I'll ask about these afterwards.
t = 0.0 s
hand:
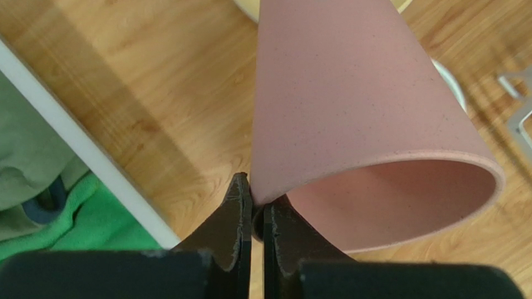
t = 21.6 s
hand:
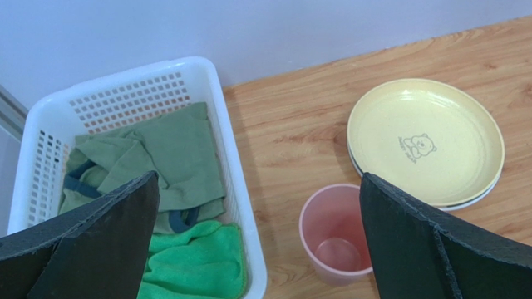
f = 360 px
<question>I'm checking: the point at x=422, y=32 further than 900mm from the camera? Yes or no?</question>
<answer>no</answer>
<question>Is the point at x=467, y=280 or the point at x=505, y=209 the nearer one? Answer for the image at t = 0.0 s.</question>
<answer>the point at x=467, y=280</answer>
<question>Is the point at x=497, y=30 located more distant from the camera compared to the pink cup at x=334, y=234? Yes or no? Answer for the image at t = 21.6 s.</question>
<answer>yes</answer>
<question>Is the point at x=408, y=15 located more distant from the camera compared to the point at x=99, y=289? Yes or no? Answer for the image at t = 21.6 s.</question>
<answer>yes</answer>
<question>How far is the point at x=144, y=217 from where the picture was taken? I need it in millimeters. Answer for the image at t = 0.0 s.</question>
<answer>249mm</answer>
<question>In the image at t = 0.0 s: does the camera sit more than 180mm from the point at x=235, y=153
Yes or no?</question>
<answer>yes</answer>
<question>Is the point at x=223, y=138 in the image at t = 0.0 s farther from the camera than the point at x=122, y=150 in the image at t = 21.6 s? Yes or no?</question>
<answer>no</answer>
